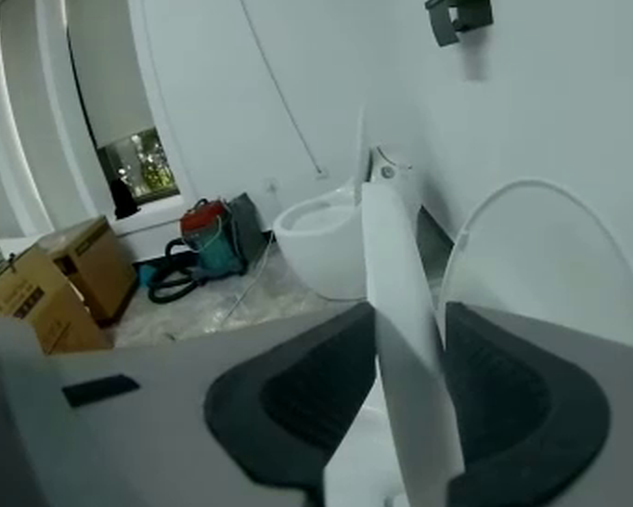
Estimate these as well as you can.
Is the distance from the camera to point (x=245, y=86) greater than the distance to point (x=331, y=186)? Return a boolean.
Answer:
False
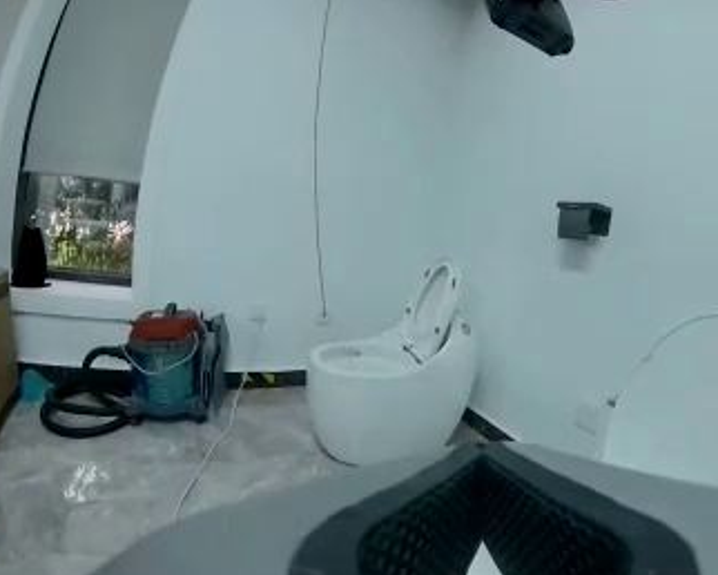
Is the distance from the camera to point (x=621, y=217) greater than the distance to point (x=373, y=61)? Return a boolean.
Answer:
False
